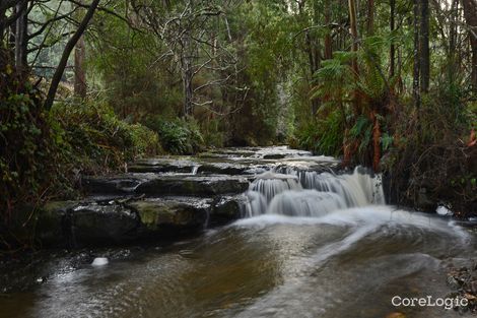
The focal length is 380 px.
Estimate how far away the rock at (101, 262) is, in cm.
459.8
